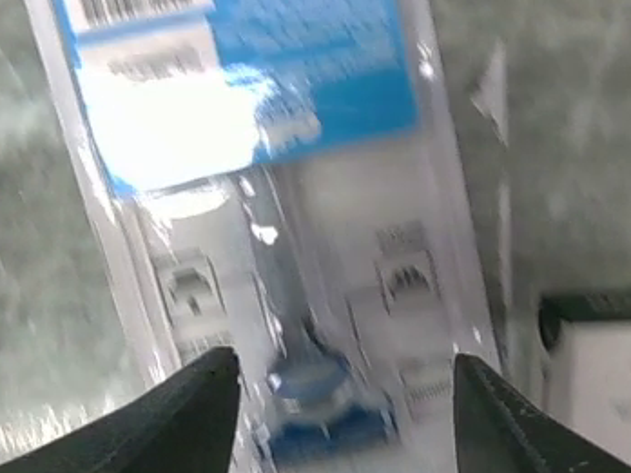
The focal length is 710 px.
Find the real distance, not the image one, between pixel column 474, row 231 and pixel column 401, row 144. Answer in a sentence. As the crow flies, pixel column 474, row 231 to pixel column 401, row 144 is 1.3in.
Could you estimate how far pixel column 401, row 144 is from the camera? Answer in a sentence. Relative to the camera, pixel column 401, row 144 sits at a depth of 7.9in.
Estimate the distance between the camera and pixel column 474, row 231. Answer in a sentence. The camera sees pixel column 474, row 231 at a depth of 8.2in.
How far do you reckon pixel column 450, row 321 is from pixel column 220, row 337? Answer in a sentence. From pixel column 450, row 321 to pixel column 220, row 337 it is 2.7in.
Give the depth of pixel column 432, row 472 relative to the camera. Answer in a sentence. The z-distance from the camera to pixel column 432, row 472 is 8.5in.
